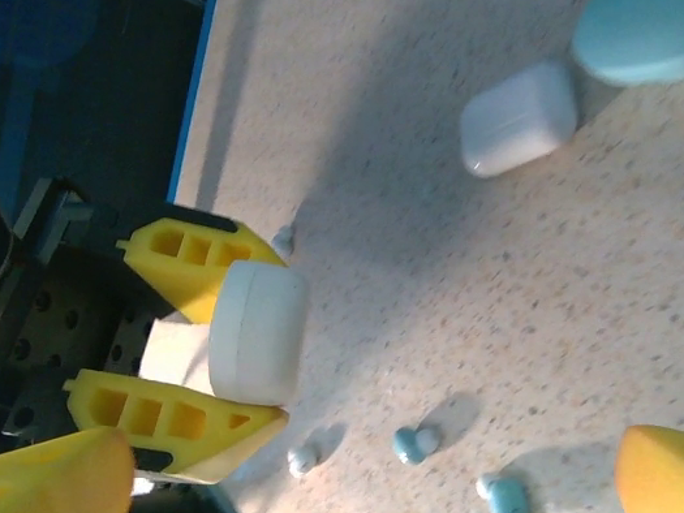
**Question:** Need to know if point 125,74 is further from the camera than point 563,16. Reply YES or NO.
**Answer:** YES

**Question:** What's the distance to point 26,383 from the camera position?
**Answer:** 15.4 cm

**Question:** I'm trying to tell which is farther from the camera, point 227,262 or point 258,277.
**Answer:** point 227,262

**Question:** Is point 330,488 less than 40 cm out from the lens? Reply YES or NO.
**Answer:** YES

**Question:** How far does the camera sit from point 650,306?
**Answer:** 19.3 cm

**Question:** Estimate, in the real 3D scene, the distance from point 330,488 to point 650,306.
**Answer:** 23.3 cm

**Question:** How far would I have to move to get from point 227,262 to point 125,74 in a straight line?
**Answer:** 60.3 cm

